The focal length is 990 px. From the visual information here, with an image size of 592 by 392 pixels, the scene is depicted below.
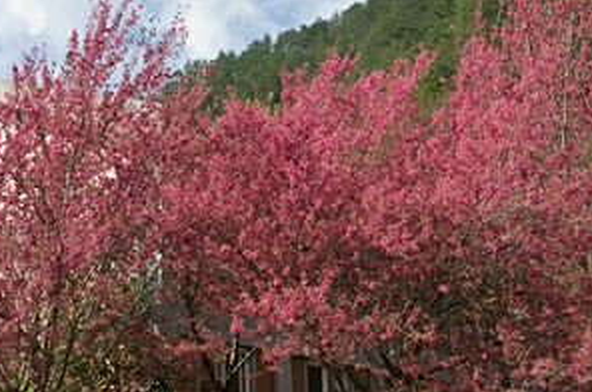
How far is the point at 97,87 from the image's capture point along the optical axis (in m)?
13.1

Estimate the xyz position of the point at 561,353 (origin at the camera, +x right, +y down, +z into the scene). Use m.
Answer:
(3.49, 2.07, 13.78)

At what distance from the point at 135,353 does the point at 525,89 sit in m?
7.45

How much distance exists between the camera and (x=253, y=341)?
1811cm

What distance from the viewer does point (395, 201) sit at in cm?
1288

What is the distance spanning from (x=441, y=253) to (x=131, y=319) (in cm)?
445

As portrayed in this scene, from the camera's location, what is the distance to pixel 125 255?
12928 mm

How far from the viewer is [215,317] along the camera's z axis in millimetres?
16535

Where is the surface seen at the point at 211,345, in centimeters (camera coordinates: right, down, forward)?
(-129, 223, 1497)

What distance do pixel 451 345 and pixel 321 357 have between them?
2120 mm

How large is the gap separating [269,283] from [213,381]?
16.0 feet

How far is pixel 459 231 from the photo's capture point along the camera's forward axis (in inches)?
519

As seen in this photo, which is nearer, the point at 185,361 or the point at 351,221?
the point at 351,221

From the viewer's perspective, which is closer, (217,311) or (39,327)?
(39,327)

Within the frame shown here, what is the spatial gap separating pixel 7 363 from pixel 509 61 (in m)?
9.74

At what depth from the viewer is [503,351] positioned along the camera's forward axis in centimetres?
1383

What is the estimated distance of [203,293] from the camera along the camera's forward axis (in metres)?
14.8

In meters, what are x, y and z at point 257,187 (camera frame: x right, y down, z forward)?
(-0.54, -0.12, 13.46)

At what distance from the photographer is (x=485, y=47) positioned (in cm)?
1685

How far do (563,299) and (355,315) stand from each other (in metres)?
3.19
